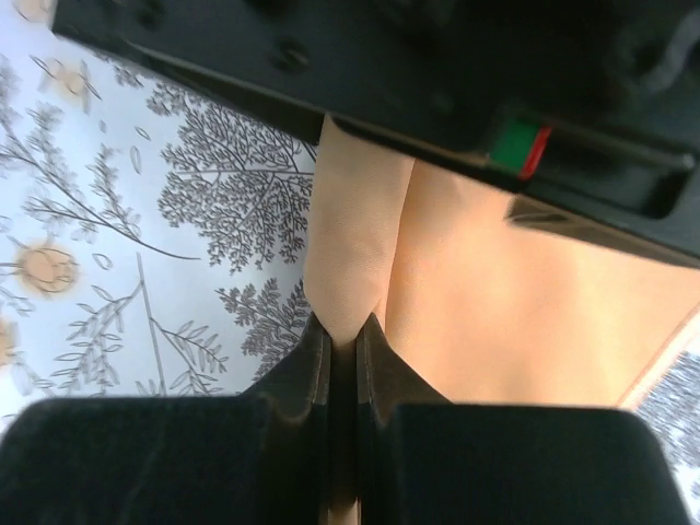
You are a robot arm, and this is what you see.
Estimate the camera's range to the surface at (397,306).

156 mm

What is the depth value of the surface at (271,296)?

159 mm

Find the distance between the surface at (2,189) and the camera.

154 mm

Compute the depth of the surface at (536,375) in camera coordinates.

162 mm

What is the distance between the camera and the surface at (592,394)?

163 mm

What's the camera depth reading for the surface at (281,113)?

116 mm

